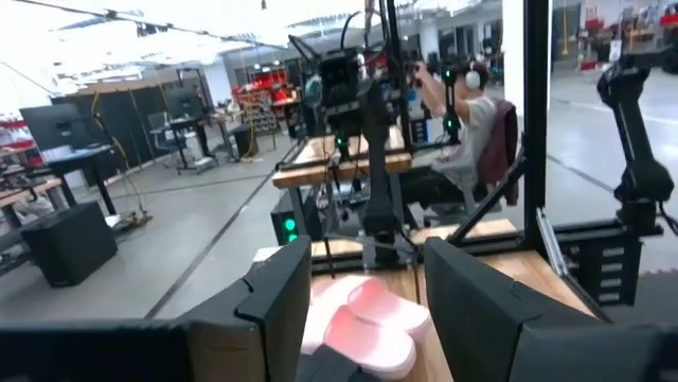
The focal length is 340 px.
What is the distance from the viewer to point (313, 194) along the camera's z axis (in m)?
2.251

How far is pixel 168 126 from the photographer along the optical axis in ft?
17.187

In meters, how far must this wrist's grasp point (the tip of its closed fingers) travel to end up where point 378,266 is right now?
0.788

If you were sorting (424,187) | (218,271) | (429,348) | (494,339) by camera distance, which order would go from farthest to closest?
(218,271) → (424,187) → (429,348) → (494,339)

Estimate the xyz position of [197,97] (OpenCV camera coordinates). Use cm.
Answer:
(-221.7, -148.9, 527.0)

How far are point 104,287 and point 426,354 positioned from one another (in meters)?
2.917

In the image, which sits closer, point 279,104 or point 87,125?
point 87,125

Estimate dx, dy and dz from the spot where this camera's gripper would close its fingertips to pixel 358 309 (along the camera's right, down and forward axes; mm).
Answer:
(22, 192, 517)

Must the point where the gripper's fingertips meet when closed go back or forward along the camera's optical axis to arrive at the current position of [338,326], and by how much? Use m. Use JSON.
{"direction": "forward", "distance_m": 0.471}

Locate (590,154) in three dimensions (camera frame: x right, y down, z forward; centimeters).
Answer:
(274.1, -43.2, 373.2)

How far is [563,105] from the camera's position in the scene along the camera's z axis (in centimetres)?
535.9

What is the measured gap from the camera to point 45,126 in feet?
10.245

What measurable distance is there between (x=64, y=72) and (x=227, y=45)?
2061 mm

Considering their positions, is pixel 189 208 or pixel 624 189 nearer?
pixel 624 189

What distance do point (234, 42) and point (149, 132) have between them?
1862mm

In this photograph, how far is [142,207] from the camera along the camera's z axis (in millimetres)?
4198

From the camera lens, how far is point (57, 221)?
8.863 ft

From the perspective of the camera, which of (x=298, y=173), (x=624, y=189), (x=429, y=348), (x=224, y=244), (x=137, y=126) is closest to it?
(x=429, y=348)

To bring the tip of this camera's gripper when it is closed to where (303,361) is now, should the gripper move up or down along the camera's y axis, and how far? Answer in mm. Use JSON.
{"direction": "down", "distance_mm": 229}

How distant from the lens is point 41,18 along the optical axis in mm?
3848

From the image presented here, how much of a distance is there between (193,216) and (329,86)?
3.692 metres

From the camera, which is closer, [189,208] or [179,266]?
[179,266]

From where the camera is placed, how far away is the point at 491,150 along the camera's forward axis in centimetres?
218.6

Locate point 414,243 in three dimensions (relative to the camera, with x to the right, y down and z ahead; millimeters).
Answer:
(193, 130, 901)

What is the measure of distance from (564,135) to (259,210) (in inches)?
157.66

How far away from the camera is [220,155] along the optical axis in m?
6.103

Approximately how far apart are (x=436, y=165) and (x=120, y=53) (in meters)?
4.739
